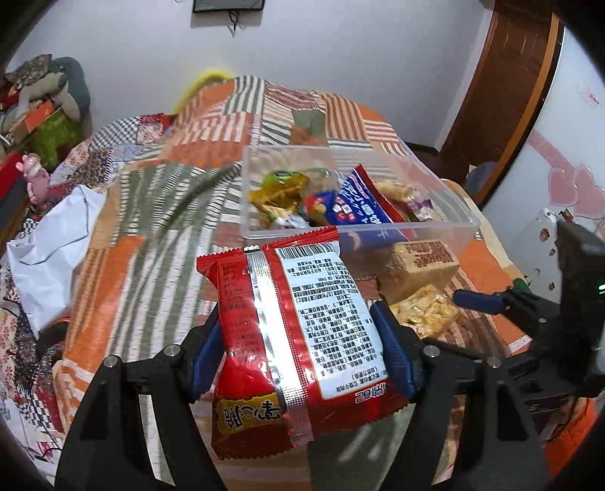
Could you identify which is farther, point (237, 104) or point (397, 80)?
point (397, 80)

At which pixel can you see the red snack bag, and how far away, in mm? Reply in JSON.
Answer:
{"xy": [290, 332], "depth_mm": 90}

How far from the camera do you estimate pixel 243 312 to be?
9.4 cm

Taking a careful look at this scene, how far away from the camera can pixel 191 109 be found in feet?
1.929

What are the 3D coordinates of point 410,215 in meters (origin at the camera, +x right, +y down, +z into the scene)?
(0.128, -0.034, 0.255)

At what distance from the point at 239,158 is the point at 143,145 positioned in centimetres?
58.7

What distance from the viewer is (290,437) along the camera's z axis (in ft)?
0.232

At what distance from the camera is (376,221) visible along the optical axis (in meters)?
0.207

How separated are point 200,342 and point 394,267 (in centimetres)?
16.9

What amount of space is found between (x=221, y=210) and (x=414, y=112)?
2116 millimetres

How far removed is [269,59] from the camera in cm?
109.5

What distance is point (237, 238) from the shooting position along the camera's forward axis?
254mm

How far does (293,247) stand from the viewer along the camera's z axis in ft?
0.411

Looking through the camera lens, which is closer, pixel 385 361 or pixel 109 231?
pixel 385 361

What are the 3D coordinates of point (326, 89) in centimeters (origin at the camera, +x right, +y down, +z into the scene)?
(16.3, -109.1, 136.8)

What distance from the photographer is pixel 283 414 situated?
2.80 inches

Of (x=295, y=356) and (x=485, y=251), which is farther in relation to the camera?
(x=485, y=251)

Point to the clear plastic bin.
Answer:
(446, 230)

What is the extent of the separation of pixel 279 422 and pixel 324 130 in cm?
65.8
